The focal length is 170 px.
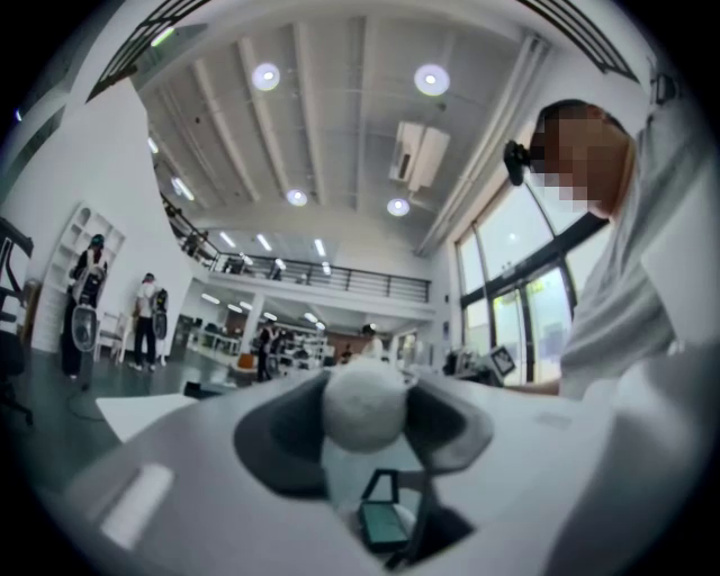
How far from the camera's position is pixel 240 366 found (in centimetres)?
350.7

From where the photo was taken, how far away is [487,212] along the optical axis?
305.4cm

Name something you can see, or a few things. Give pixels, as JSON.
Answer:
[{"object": "small white ball", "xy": [362, 405]}]

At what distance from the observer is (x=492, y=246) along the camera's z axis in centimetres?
296.1

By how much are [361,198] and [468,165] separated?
3615mm

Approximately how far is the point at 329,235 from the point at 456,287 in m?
4.252

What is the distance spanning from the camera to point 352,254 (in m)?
5.447

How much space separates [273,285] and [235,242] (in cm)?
566.5

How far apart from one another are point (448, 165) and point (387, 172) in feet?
5.654

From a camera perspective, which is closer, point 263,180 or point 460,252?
point 460,252

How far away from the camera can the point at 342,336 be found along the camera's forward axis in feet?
28.965

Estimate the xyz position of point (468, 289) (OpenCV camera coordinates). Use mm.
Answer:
(2596, 41, 3714)

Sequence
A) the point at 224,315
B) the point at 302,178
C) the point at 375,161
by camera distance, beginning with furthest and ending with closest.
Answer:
the point at 224,315
the point at 302,178
the point at 375,161

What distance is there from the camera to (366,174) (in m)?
4.594

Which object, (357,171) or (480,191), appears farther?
(357,171)

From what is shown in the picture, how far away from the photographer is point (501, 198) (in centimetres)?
264.4

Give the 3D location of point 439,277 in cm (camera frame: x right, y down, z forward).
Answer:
(224.9, -30.9, 463.8)

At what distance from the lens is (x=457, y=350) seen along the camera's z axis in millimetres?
2945
